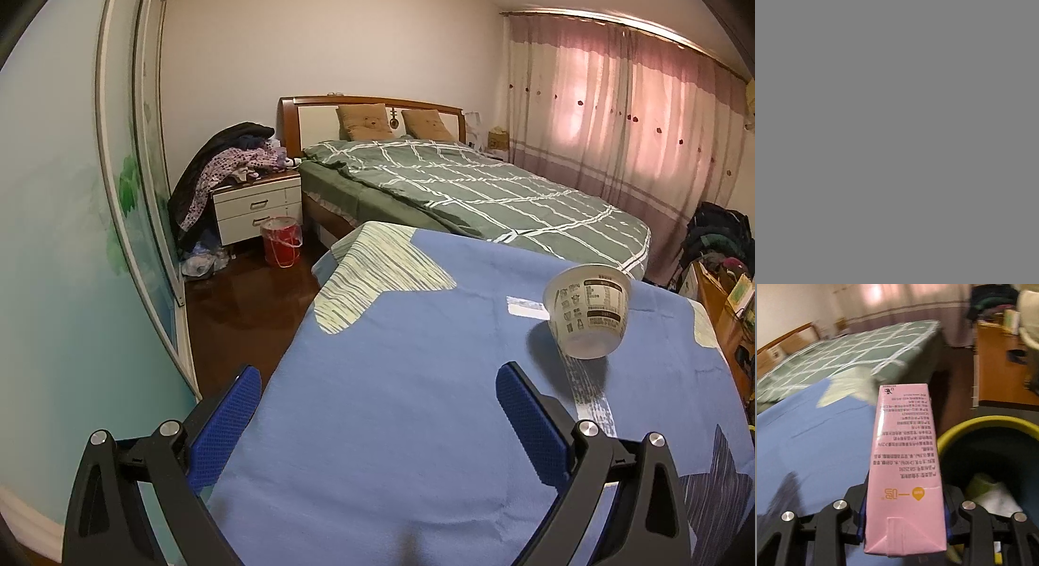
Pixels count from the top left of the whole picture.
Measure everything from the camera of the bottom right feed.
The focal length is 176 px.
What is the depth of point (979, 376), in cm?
64.6
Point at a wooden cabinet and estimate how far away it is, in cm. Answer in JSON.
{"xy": [997, 375], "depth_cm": 62.4}
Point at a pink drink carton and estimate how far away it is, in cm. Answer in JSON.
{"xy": [905, 470], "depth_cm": 9.3}
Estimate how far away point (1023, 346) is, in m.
0.84
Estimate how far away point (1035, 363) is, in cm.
43.6
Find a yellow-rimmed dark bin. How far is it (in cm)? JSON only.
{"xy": [1008, 424], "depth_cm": 26.5}
